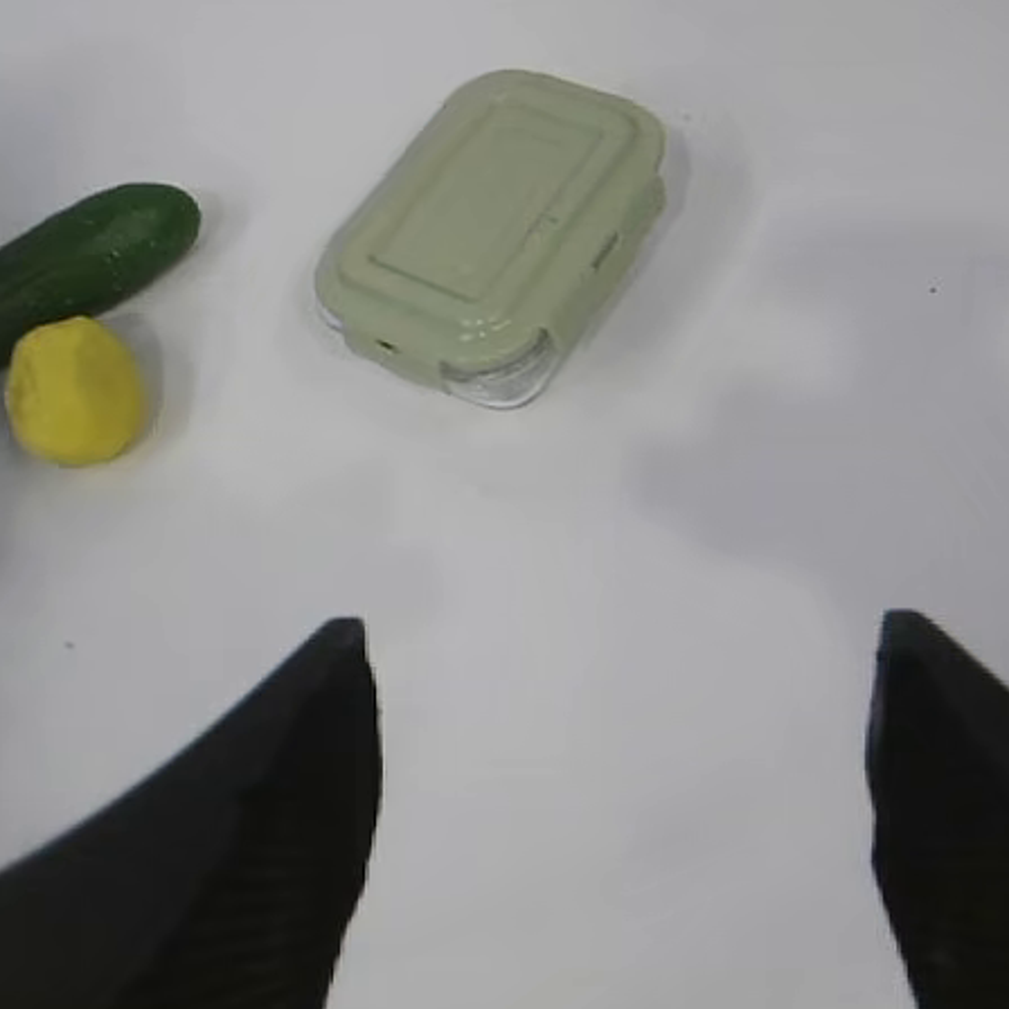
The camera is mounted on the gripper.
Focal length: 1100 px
### What's the actual width across the lunch box in centimetres? Just the number.
14.3

